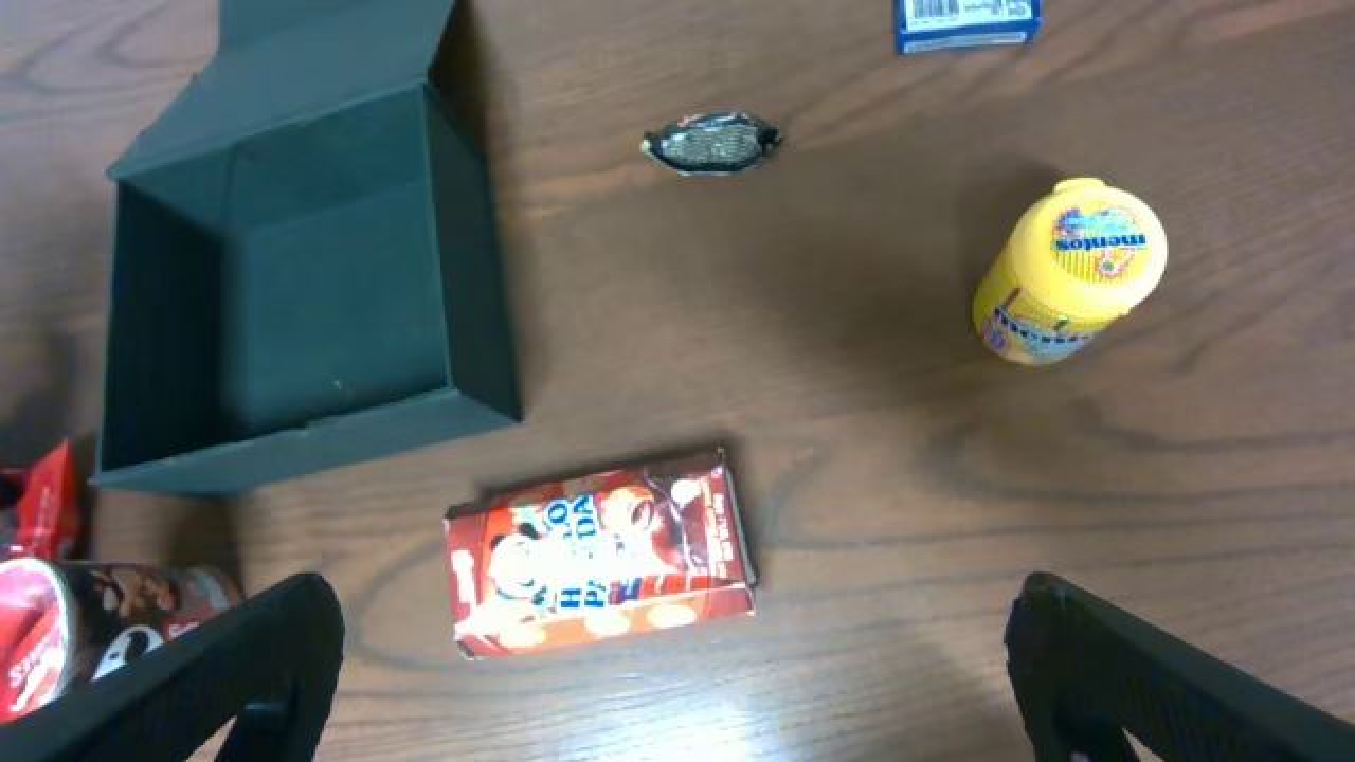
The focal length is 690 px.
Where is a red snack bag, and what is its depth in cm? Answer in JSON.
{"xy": [595, 557], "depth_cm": 31.9}
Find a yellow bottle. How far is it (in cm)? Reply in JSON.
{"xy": [1080, 265], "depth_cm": 27.0}
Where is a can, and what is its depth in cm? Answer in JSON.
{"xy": [92, 614], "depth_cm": 30.5}
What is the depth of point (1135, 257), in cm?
26.7
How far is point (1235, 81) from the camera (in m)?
0.374
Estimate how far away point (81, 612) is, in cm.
30.1
